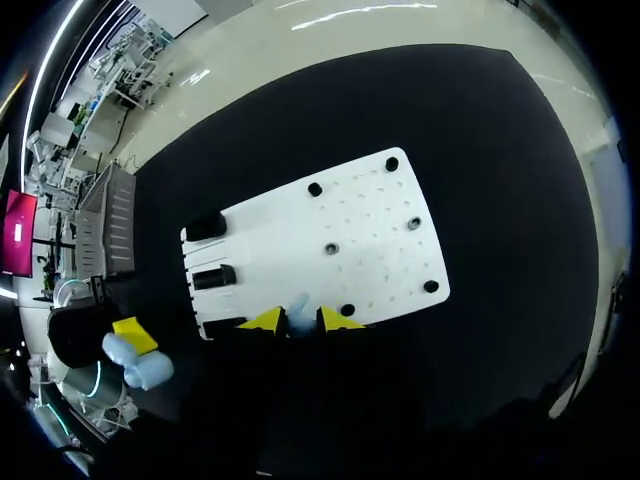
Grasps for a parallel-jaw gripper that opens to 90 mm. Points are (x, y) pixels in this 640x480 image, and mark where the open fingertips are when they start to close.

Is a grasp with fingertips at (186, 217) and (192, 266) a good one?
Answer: No

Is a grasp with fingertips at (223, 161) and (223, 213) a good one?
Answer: No

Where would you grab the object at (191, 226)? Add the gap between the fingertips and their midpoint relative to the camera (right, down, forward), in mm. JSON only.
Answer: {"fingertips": [[217, 198], [221, 255]], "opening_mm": 70, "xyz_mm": [-104, -9, 233]}

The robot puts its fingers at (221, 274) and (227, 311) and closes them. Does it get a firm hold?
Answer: No

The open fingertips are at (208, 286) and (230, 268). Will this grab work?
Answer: No

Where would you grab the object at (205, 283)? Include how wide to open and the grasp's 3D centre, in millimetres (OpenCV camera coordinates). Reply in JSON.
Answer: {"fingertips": [[215, 260], [223, 295]], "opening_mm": 42, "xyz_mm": [-102, 51, 225]}

